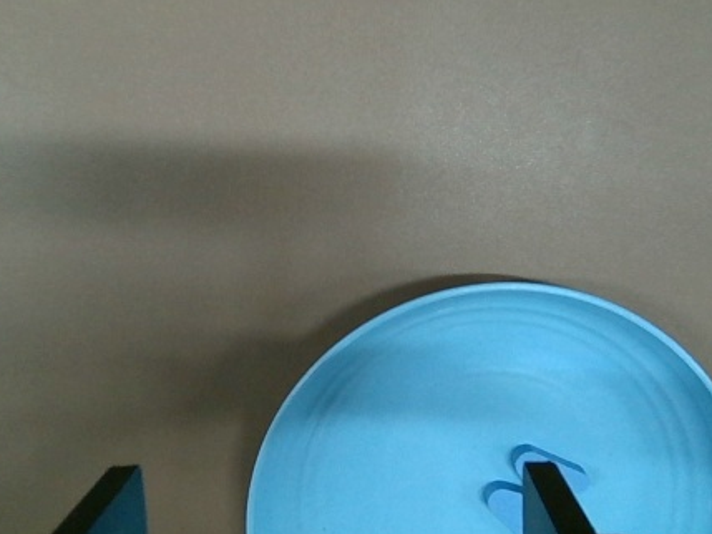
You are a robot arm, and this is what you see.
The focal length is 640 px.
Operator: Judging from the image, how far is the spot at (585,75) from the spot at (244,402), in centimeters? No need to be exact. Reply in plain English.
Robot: Taking depth into account, the spot at (585,75) and the spot at (244,402) are 19 centimetres apart.
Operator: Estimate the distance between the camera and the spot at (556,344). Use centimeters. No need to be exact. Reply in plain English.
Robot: The z-distance from the camera to the spot at (556,344) is 26 centimetres.
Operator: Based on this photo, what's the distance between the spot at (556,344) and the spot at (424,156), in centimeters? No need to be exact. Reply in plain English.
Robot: The real-world distance between the spot at (556,344) and the spot at (424,156) is approximately 9 centimetres.
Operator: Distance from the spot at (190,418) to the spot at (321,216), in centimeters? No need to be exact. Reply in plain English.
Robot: The estimated distance from the spot at (190,418) to the spot at (321,216) is 10 centimetres.
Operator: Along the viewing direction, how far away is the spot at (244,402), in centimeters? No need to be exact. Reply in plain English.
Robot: In camera coordinates, the spot at (244,402) has a depth of 27 centimetres.
